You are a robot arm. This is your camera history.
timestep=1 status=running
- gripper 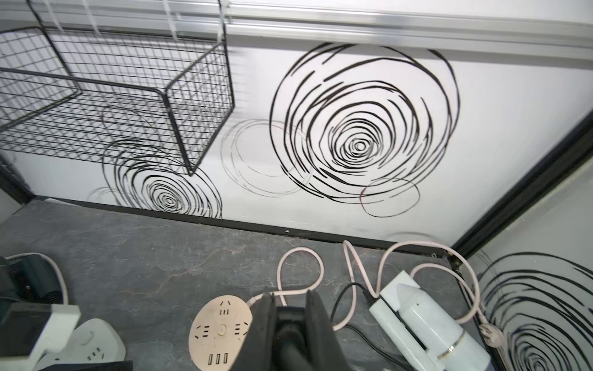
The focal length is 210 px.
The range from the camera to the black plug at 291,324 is 7.2 cm.
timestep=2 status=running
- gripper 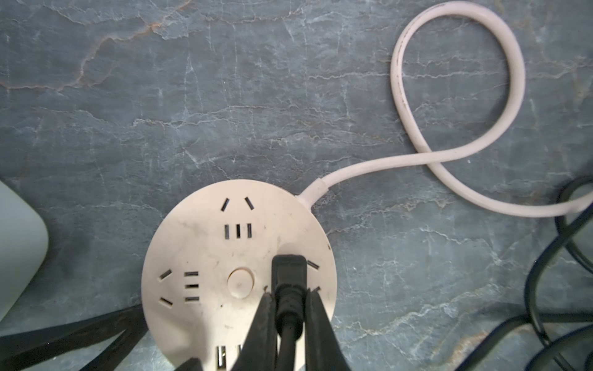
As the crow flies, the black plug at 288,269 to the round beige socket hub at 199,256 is 5.1 cm.
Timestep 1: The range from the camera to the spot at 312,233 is 54.9 cm.
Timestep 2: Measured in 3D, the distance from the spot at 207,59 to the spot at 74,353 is 20.9 cm.
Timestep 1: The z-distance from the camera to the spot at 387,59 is 29.3 cm.
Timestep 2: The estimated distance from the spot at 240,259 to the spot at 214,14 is 16.1 cm.
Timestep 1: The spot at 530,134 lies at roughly 33.5 cm from the camera.
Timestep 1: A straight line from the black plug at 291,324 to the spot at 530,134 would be 48.6 cm long.
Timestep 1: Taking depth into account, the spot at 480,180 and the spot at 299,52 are 40.6 cm apart.
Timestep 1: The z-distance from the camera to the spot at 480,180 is 40.0 cm.
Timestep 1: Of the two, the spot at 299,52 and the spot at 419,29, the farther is the spot at 299,52.
